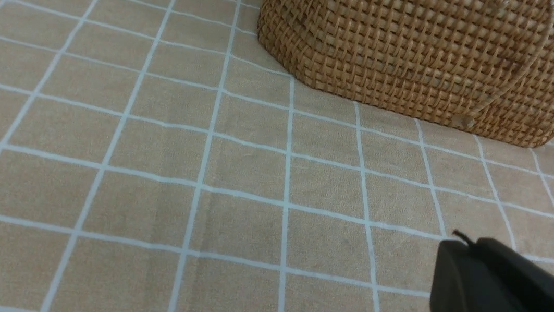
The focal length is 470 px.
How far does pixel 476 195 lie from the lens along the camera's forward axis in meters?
0.308

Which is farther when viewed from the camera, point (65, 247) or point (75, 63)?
point (75, 63)

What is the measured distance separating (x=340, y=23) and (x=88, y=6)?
171mm

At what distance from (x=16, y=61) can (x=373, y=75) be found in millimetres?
218

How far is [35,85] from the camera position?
263 mm

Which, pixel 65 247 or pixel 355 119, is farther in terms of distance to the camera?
pixel 355 119

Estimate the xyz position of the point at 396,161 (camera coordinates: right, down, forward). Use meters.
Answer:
(0.079, 0.004, 0.307)

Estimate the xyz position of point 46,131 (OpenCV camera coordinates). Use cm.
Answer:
(-11.8, -1.3, 24.4)

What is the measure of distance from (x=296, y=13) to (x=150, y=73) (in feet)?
0.338

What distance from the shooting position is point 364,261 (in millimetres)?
247

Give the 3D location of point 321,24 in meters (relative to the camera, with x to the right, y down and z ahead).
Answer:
(0.029, -0.083, 0.299)

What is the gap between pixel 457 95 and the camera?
0.320 metres

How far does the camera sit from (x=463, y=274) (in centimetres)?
9.3

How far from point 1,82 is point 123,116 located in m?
0.065

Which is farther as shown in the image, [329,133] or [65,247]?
[329,133]

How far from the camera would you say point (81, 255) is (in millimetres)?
204

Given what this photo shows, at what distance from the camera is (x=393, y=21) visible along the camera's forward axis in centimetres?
28.7

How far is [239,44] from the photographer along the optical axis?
0.342m

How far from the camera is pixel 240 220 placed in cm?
24.0

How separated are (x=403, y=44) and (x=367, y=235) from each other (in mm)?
124

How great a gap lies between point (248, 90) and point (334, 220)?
0.352ft
